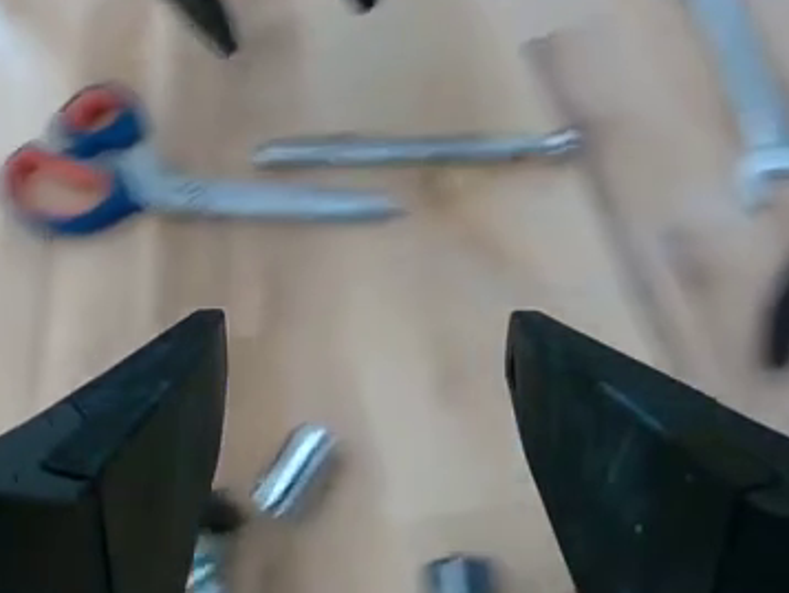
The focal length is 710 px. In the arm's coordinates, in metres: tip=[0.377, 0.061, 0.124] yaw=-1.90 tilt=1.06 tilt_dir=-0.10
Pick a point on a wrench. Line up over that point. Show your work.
Wrench: pixel (781, 155)
Spot straight below the gripper: (504, 529)
Gap right in the picture ≈ 0.107 m
Gap up in the picture ≈ 0.103 m
Picture right, in the arm's axes = (cos(yaw), sin(yaw)) = (cos(-1.90), sin(-1.90)) = (-0.323, -0.946)
Picture up, in the arm's axes = (-sin(yaw), cos(yaw)) = (0.946, -0.323)
Move = gap right × picture right + gap up × picture up = 0.107 × (-0.323, -0.946) + 0.103 × (0.946, -0.323) = (0.063, -0.134) m
Goal = tip + move = (0.377, 0.061) + (0.063, -0.134) = (0.440, -0.073) m
Distance to move = √(0.063² + (-0.134)²) = 0.148 m
Already lined up (within 0.02 m)? 0.148 ≥ 0.02, so no
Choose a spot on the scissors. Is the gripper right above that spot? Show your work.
Scissors: pixel (82, 179)
Spot straight below the gripper: (504, 529)
Gap right in the picture ≈ -0.163 m
Gap up in the picture ≈ 0.163 m
Picture right, in the arm's axes = (cos(yaw), sin(yaw)) = (cos(-1.90), sin(-1.90)) = (-0.323, -0.946)
Picture up, in the arm's axes = (-sin(yaw), cos(yaw)) = (0.946, -0.323)
Move = gap right × picture right + gap up × picture up = -0.163 × (-0.323, -0.946) + 0.163 × (0.946, -0.323) = (0.207, 0.102) m
Goal = tip + move = (0.377, 0.061) + (0.207, 0.102) = (0.584, 0.163) m
Distance to move = √(0.207² + 0.102²) = 0.231 m
Lined up (within 0.02 m)? 0.231 ≥ 0.02, so no
